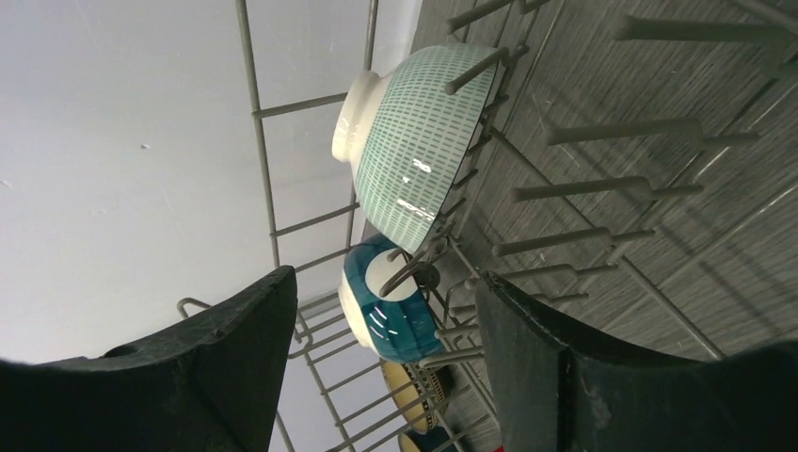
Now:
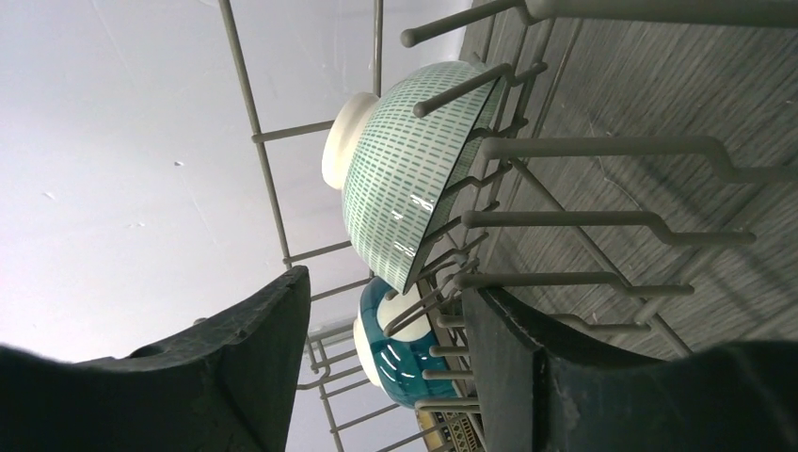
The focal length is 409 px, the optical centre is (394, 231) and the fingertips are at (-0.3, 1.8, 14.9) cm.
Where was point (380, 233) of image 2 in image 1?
[403, 197]
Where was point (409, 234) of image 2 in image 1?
[432, 197]
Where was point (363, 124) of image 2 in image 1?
[376, 100]
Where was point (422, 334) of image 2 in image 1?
[409, 294]
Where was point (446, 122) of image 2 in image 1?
[462, 99]
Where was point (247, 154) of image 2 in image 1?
[220, 135]
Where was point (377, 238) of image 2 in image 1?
[400, 202]
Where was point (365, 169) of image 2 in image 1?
[388, 140]
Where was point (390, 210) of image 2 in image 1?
[413, 176]
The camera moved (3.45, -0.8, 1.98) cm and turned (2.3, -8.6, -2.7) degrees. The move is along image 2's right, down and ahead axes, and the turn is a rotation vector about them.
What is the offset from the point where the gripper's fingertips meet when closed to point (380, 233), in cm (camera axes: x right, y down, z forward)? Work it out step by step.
Same point in image 1: (403, 197)
Lens distortion: small
Without the rotation = (403, 197) rotated by (-2.3, 8.6, 2.7) degrees = (466, 215)
Disparity in x = 466 - 380 = 86 px
Pixels from centre = 466 - 394 = 72 px
Depth = (focal length * move right - pixels from centre * move ahead) / disparity = (409 * 3.45 - 72 * 1.98) / 86 = (1411.05 - 142.56) / 86 = 1268.49 / 86 = 14.7 cm
Right of the camera = (x - centre x) * depth / focal length = (380 - 394) * 14.7 / 409 = -0.5 cm
Down from the camera = (y - centre y) * depth / focal length = (233 - 231) * 14.7 / 409 = 0.1 cm
Offset = (right, down, depth) - fingertips = (-0.5, 0.1, 14.7) - (-0.3, 1.8, 14.9) = (-0.2, -1.7, -0.2) cm
If I closed now, would that point be between the fingertips? maybe
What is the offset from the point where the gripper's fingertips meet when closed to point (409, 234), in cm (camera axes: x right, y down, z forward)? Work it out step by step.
Same point in image 1: (432, 197)
Lens distortion: small
Without the rotation = (432, 197) rotated by (-2.3, 8.6, 2.7) degrees = (496, 216)
Disparity in x = 496 - 409 = 87 px
Pixels from centre = 496 - 394 = 102 px
Depth = (focal length * move right - pixels from centre * move ahead) / disparity = (409 * 3.45 - 102 * 1.98) / 87 = (1411.05 - 201.96) / 87 = 1209.09 / 87 = 13.9 cm
Right of the camera = (x - centre x) * depth / focal length = (409 - 394) * 13.9 / 409 = 0.5 cm
Down from the camera = (y - centre y) * depth / focal length = (234 - 231) * 13.9 / 409 = 0.1 cm
Offset = (right, down, depth) - fingertips = (0.5, 0.1, 13.9) - (-0.3, 1.8, 14.9) = (0.8, -1.7, -1.0) cm
If I closed now, would that point be between the fingertips? no
